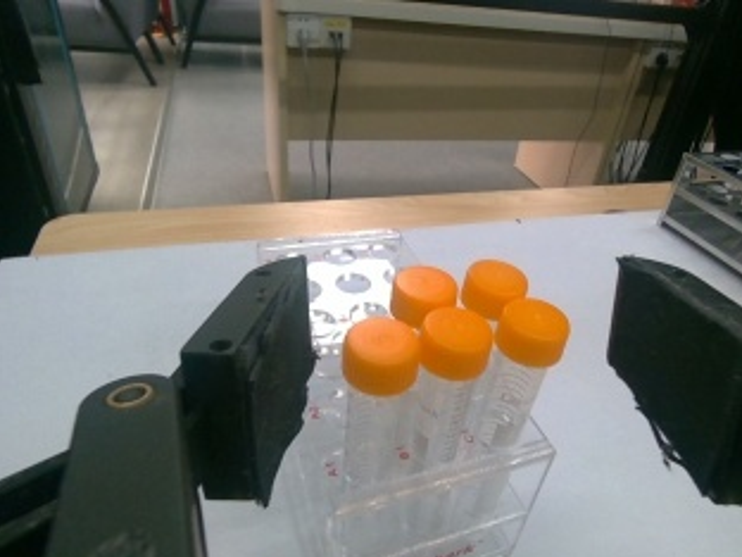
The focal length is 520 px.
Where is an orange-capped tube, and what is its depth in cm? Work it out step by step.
Position in the image: (424, 289)
Edges: (393, 297), (455, 297)
Size in the image = 455 − 393 = 62 px
Real size ≈ 1.9 cm
Distance from the camera = focal length × real size ÷ size in the image = 520 × 1.9 ÷ 62 = 15.9 cm
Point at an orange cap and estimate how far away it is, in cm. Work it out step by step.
Position in the image: (381, 343)
Edges: (381, 317), (381, 393)
Size in the image = 393 − 317 = 76 px
Real size ≈ 2.1 cm
Distance from the camera = focal length × real size ÷ size in the image = 520 × 2.1 ÷ 76 = 14.4 cm
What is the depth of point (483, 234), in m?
0.450
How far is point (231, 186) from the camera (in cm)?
199.7
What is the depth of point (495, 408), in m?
0.169
